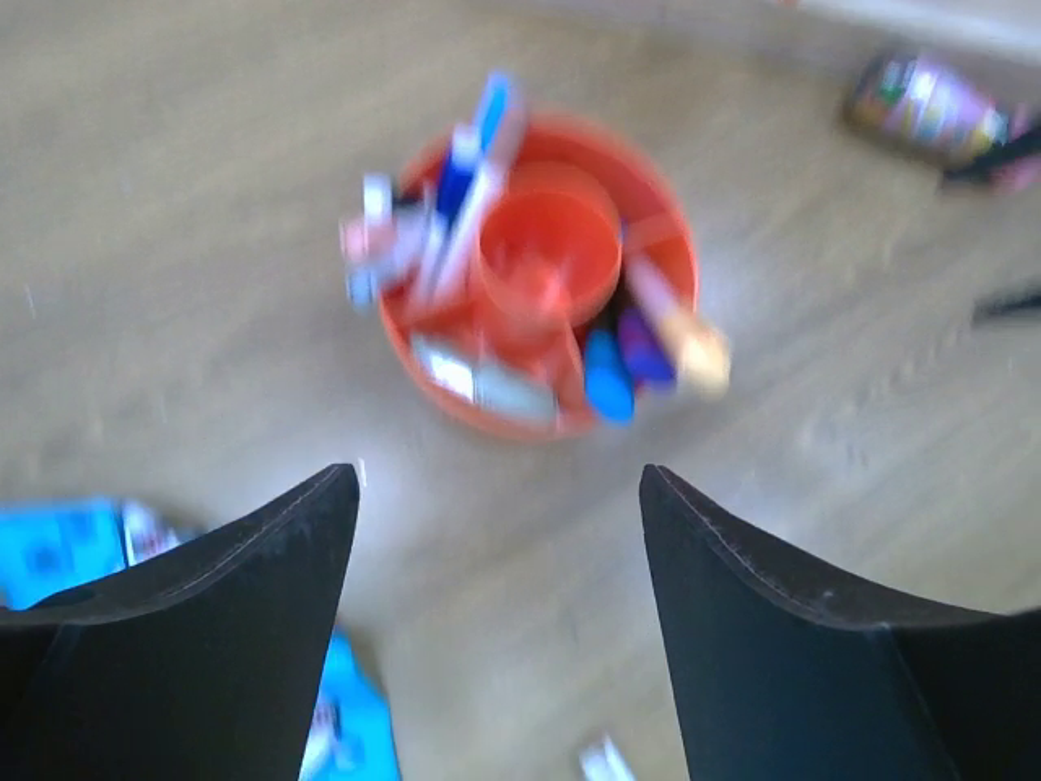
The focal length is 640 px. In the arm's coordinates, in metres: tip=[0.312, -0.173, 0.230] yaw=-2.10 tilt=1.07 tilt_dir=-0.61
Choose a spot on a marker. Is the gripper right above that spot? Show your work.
Marker: pixel (695, 349)
Going straight down, the gripper lands at: (457, 503)
Gap right in the image ≈ 0.079 m
Gap up in the image ≈ 0.052 m
Image right, in the arm's axes = (cos(yaw), sin(yaw)) = (cos(-2.10), sin(-2.10)) = (-0.505, -0.863)
Image up, in the arm's axes = (-sin(yaw), cos(yaw)) = (0.863, -0.505)
Move = gap right × image right + gap up × image up = 0.079 × (-0.505, -0.863) + 0.052 × (0.863, -0.505) = (0.005, -0.094) m
New position = tip + move = (0.312, -0.173) + (0.005, -0.094) = (0.317, -0.267) m
Length of the move = √(0.005² + (-0.094)²) = 0.094 m
Lined up (within 0.02 m)? 0.094 ≥ 0.02, so no
